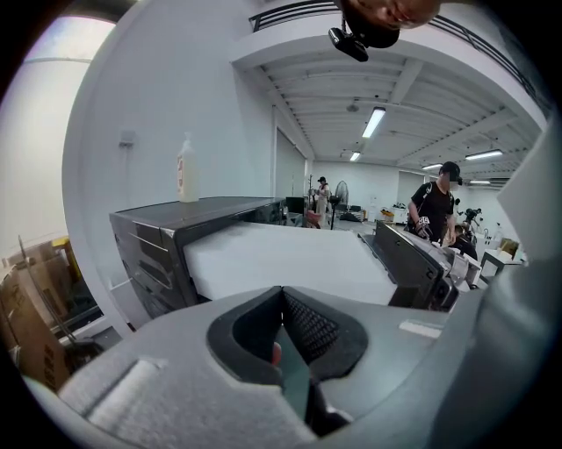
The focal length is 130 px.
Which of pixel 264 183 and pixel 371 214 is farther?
pixel 371 214

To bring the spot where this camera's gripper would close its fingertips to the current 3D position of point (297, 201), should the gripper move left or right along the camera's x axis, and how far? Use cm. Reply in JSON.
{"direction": "right", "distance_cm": 33.9}

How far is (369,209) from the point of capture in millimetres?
4779

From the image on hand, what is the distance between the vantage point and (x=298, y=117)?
2558mm

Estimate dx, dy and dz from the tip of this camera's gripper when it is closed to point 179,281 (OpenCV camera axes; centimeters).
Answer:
(-15.5, 3.2, 4.8)

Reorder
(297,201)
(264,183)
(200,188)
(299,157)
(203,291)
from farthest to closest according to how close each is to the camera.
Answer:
(299,157) → (297,201) → (264,183) → (200,188) → (203,291)

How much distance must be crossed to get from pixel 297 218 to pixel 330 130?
113.86 inches

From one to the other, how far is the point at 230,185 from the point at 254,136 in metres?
0.804

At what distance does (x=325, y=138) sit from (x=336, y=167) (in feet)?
5.257

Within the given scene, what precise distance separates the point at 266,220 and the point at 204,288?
25.7 cm

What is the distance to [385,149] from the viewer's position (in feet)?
11.367

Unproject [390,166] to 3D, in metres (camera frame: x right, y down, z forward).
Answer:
(4.469, -2.349, 4.226)

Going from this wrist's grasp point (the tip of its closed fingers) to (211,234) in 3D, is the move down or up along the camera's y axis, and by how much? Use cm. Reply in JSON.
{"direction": "up", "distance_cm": 3.6}

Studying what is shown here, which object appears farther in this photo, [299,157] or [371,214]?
[371,214]

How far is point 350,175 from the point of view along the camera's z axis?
481.6 centimetres

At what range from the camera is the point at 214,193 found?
1.124 metres

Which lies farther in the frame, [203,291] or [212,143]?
[212,143]

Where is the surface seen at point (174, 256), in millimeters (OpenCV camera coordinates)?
(-139, 43, 145)

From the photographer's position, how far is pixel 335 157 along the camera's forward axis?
15.532 ft

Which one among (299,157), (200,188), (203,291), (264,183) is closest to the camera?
(203,291)

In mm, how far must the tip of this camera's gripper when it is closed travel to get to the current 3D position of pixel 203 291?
136

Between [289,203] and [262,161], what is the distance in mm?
1109

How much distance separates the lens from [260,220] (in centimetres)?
34.4

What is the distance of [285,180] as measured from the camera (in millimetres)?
3235

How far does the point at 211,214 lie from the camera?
0.226 meters

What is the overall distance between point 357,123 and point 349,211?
11.690 feet

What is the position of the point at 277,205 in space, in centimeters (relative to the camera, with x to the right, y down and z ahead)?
(-0.9, -7.0, 50.5)
